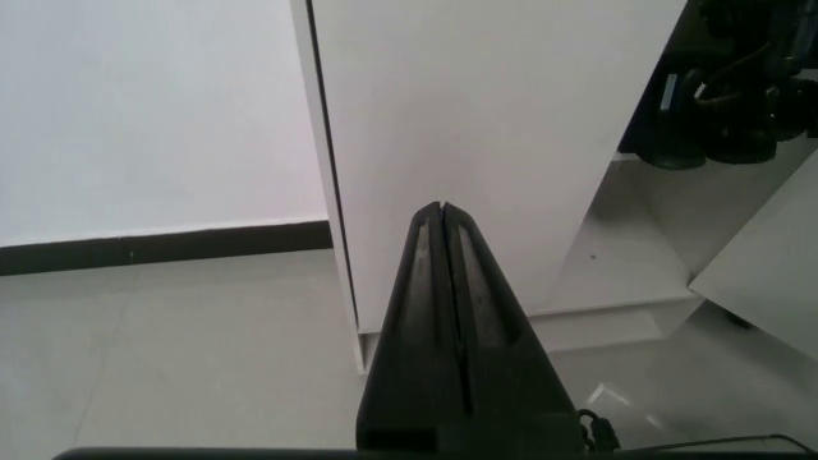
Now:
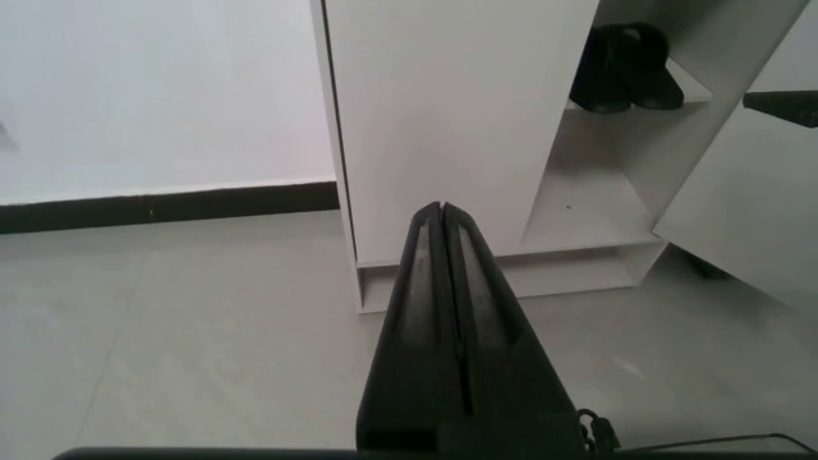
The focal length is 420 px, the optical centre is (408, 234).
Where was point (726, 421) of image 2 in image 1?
out of view
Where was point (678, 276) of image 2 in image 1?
[713, 330]
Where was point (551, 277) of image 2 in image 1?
[572, 332]
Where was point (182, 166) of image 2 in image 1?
[162, 206]
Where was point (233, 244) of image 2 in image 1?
[220, 290]
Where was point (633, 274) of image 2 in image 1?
[663, 327]
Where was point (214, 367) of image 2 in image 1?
[194, 438]
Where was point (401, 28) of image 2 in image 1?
[409, 87]
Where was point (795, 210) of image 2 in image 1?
out of view
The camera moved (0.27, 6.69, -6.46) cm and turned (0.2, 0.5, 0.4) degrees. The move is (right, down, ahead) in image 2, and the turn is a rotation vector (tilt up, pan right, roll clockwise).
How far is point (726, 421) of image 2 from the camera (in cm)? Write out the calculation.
In image 1: out of view, so can't triangulate
Depth by eye: about 51.7 cm
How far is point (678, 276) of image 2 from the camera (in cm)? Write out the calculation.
In image 1: (713, 330)
Lens distortion: small
Corrected for the turn = (713, 330) rotated by (-0.2, -0.5, -0.4) degrees = (708, 329)
Parallax in y = 329 - 276 = 53 px
Pixels from centre = 329 - 234 = 95 px
Depth = (focal length * move down - pixels from centre * move ahead) / parallax = (420 * 6.69 - 95 * (-6.46)) / 53 = (2809.8 - (-613.7)) / 53 = 3423.5 / 53 = 64.6 cm
